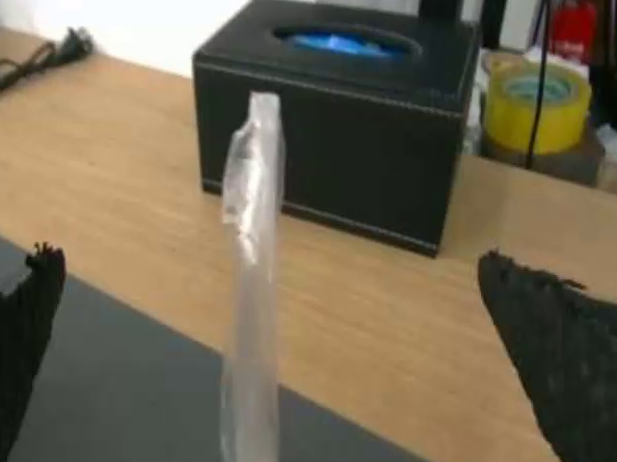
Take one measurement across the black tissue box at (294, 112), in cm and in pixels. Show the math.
True span: about 19.0 cm
Edges: (195, 96), (461, 141)
Span in pixels = sqrt((461 - 195)^2 + (141 - 96)^2) = 270 px
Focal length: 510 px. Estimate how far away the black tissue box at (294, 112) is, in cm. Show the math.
Distance from the camera = focal length * true span / span in pixels = 510 * 19.0 / 270 = 35.9 cm
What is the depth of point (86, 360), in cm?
33.3
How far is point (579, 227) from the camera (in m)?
0.39
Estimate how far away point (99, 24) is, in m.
0.62
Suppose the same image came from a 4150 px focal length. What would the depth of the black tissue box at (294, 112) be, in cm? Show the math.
Distance from the camera = focal length * true span / span in pixels = 4150 * 19.0 / 270 = 292.0 cm
